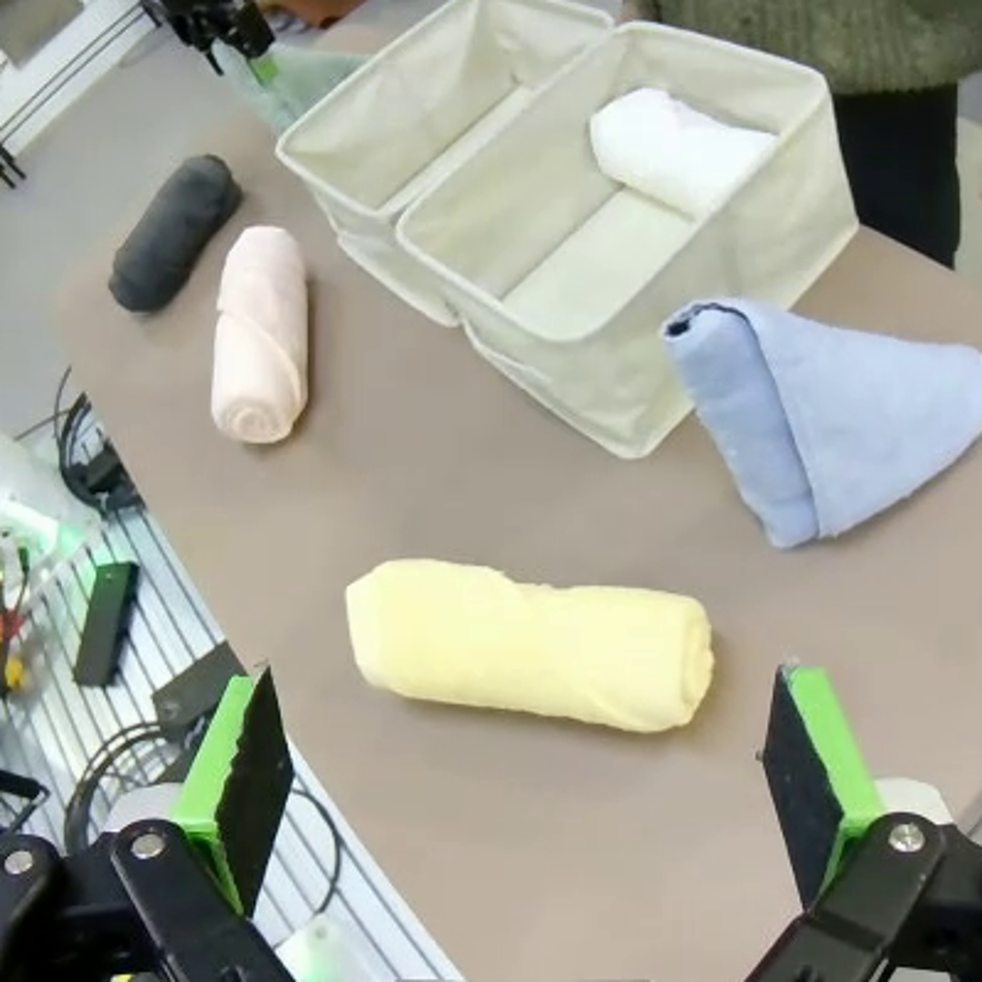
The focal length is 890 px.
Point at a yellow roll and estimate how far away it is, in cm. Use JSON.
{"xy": [527, 643], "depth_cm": 51.8}
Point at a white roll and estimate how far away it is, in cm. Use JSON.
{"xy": [680, 148], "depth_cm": 67.4}
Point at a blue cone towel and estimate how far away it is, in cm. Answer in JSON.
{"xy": [838, 417], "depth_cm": 48.2}
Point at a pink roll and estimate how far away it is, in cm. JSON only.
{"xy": [259, 328], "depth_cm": 76.8}
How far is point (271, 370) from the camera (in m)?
0.75
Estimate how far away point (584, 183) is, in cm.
75.2
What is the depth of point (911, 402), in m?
0.50
